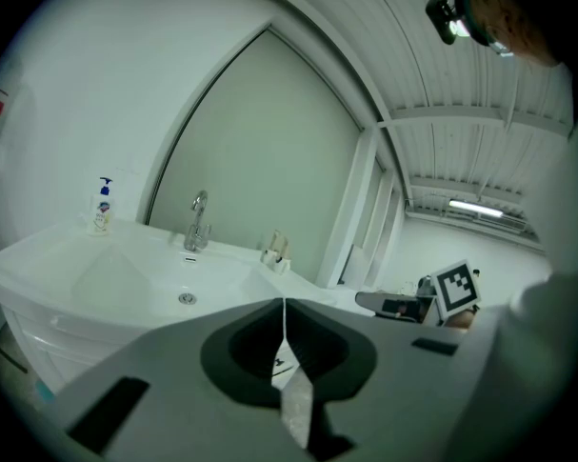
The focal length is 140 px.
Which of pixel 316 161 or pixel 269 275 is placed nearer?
pixel 269 275

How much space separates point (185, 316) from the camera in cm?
36.0

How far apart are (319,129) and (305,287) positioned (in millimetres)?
1273

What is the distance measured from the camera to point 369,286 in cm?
280.0

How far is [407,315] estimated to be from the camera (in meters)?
0.165

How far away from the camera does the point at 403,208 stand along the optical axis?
3156mm

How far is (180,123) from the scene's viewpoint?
19.18 inches

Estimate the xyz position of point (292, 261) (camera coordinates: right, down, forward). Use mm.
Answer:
(34, 271, 1256)

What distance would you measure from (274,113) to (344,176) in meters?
0.995

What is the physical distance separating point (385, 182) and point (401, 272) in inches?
104.79

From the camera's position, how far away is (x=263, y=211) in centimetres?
95.8

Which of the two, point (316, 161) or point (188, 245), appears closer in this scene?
point (188, 245)

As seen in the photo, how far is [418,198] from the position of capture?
2904mm

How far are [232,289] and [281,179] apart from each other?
76.9 cm

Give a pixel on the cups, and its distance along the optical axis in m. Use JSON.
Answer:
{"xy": [279, 263], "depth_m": 0.724}

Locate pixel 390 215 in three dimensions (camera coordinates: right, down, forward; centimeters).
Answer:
(223.0, -32.8, 276.9)

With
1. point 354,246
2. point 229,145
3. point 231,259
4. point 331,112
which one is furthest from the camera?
point 354,246

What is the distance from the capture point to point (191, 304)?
42.3 centimetres
